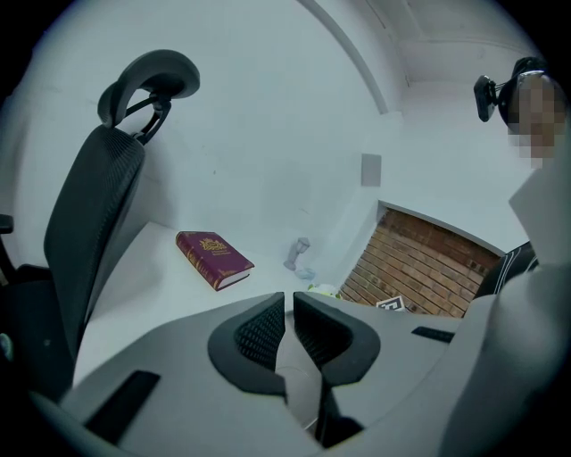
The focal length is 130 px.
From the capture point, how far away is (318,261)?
88.8 cm

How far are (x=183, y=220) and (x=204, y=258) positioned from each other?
0.213m

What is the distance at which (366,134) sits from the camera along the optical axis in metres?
0.721

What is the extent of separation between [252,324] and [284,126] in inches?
24.24

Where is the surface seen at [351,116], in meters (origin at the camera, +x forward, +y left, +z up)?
(0.612, -0.386, 0.655)

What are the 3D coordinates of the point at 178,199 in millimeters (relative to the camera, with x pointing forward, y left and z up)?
(383, 366, 96)

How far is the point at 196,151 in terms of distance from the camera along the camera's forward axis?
1.173 feet

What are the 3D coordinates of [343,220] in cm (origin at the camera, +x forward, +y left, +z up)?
(87.9, -38.8, 5.2)

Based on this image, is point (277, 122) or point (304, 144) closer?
point (277, 122)

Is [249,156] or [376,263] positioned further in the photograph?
[376,263]

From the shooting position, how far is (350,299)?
2.819 feet

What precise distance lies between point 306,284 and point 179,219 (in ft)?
1.966

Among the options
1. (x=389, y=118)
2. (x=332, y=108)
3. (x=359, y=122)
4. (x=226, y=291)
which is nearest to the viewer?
(x=226, y=291)

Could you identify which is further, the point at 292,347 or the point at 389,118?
the point at 389,118

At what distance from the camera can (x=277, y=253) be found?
0.694 metres

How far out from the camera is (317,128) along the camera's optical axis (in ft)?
1.778

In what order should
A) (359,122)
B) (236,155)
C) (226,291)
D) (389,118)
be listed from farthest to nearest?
(389,118)
(359,122)
(236,155)
(226,291)

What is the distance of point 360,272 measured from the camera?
2.881 ft

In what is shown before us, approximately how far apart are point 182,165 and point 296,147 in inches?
17.65

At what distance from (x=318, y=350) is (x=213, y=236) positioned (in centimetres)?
48.4

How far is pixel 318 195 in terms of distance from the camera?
69.8 cm

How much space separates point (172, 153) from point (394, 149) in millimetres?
1326

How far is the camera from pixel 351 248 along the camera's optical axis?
83.2 centimetres
